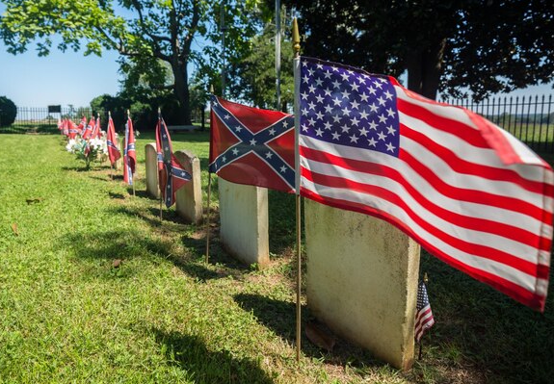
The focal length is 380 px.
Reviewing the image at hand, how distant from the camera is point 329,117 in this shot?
242 cm

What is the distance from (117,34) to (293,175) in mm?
23203

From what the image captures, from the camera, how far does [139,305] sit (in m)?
3.42

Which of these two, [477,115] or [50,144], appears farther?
[50,144]

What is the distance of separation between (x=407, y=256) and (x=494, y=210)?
855mm

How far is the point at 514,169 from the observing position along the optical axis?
166cm

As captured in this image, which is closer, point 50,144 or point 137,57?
point 50,144

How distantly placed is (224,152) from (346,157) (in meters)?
1.96

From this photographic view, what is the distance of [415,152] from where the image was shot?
82.0 inches

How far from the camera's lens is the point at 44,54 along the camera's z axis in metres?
24.3

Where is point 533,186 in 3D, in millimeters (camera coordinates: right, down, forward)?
(1065, -24, 1594)

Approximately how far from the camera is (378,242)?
8.98ft

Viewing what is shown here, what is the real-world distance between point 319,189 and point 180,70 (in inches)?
1062

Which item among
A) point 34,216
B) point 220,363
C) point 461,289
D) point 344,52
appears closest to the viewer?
point 220,363

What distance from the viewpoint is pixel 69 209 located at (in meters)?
6.44

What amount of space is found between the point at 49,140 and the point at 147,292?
2017cm

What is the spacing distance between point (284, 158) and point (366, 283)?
1.30m

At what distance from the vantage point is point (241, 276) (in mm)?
4259

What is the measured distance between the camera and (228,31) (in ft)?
78.7

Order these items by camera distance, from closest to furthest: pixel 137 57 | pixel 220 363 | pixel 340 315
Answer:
pixel 220 363 → pixel 340 315 → pixel 137 57

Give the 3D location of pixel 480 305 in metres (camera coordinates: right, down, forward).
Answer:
(1.88, 1.05, 3.54)

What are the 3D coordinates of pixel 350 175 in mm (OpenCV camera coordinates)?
(450, -101, 2359)

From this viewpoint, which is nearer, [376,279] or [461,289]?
[376,279]
